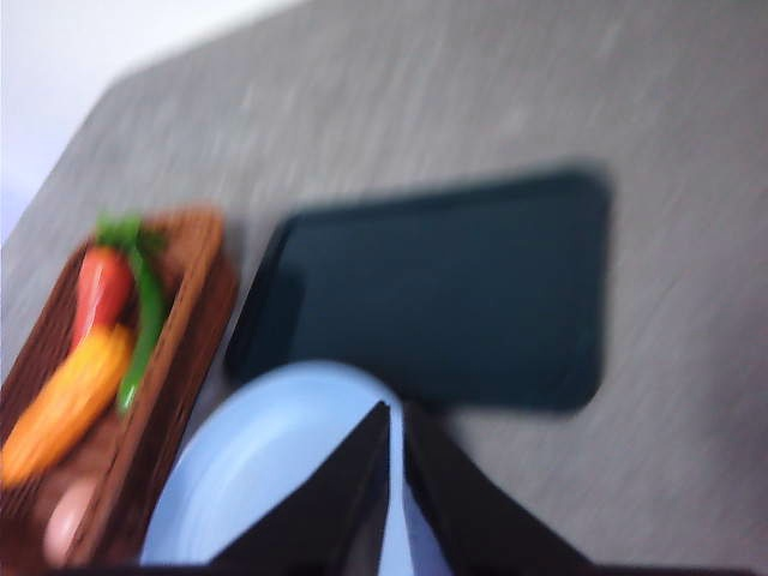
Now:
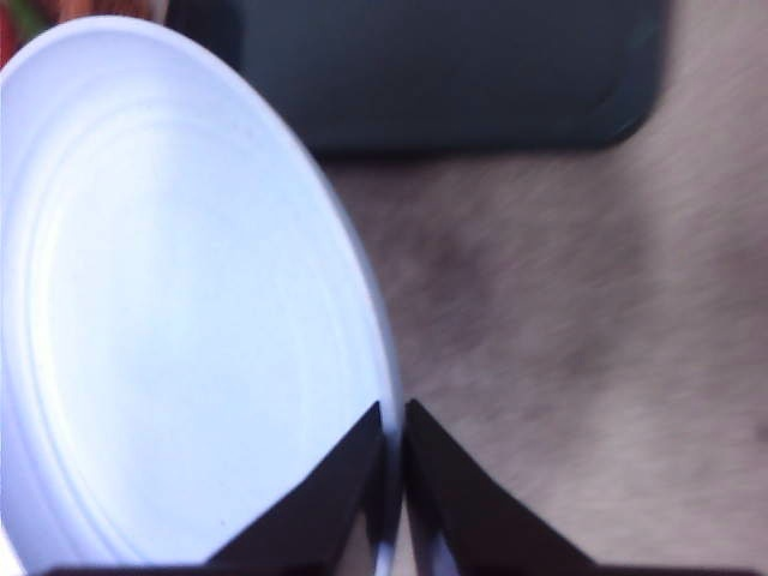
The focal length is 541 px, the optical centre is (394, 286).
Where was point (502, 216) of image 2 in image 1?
[491, 459]
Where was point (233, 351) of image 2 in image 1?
hidden
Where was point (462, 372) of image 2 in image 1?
out of view
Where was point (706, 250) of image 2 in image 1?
[638, 500]
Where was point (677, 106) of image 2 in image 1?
[612, 391]
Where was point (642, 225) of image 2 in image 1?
[593, 476]
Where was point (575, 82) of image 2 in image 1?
[542, 366]
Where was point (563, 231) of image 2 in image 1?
[536, 475]
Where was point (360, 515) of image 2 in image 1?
on the gripper
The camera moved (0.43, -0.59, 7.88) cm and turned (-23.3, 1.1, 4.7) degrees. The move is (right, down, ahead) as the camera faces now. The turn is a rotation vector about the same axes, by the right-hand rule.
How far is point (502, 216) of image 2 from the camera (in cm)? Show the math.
Same point in image 1: (491, 459)
Lens distortion: small
Corrected for the turn = (491, 459) rotated by (23.3, -1.1, -4.7) degrees = (481, 226)
Shift in x = 481 - 502 = -21 px
Pixels from centre = 481 - 394 = 87 px
Depth = (focal length * move right - pixels from centre * move ahead) / shift = (541 * 0.43 - 87 * 7.88) / (-21) = (232.63 - 685.56) / (-21) = -452.93 / (-21) = 21.6 cm
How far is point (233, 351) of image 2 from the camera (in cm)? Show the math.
Same point in image 1: hidden, so can't triangulate
Depth ~ 15.4 cm
